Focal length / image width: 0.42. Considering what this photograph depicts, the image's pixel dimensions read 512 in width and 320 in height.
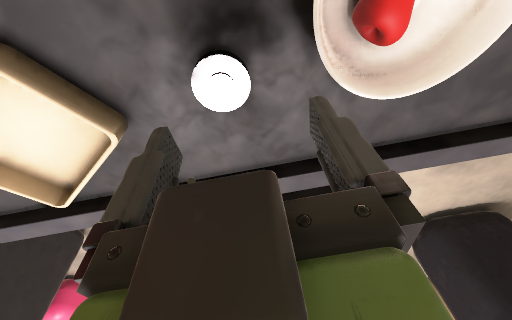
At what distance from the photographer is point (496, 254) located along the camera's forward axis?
91.3 cm

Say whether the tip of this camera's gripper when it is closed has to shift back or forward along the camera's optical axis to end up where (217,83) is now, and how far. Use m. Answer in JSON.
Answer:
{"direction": "forward", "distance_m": 0.036}

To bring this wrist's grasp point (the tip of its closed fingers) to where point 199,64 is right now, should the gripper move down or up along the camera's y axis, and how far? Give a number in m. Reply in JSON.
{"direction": "up", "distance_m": 0.057}

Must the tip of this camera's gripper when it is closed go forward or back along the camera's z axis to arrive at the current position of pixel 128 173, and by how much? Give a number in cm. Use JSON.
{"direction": "back", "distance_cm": 3.9}

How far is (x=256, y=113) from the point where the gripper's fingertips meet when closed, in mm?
83

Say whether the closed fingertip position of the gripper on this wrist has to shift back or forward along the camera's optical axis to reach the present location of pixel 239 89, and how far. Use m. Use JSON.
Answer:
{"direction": "forward", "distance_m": 0.045}

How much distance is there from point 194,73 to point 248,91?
49 mm

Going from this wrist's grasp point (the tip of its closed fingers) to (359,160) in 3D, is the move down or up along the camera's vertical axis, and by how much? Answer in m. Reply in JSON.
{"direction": "down", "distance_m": 0.022}

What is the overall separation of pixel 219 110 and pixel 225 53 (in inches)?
2.00

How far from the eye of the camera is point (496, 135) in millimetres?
257

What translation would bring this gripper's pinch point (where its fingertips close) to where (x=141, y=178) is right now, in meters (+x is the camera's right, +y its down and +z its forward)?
(-0.048, 0.031, -0.043)

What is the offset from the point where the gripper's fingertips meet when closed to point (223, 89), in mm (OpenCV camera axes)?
(-18, -40, 40)

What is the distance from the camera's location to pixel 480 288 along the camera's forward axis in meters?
0.855

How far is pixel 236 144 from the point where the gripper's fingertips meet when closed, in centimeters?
10.3

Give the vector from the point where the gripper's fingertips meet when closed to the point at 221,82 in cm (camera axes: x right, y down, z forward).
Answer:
(-1.9, -4.5, 3.6)

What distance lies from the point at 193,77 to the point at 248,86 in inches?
1.89

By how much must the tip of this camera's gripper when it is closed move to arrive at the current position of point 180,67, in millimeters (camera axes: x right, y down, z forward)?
(-56, -60, 41)

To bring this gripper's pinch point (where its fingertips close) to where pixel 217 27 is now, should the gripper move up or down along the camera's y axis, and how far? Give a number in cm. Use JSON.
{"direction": "up", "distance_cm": 8.5}

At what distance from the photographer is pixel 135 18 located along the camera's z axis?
171 mm

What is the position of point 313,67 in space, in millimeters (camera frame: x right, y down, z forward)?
(53, -86, 207)
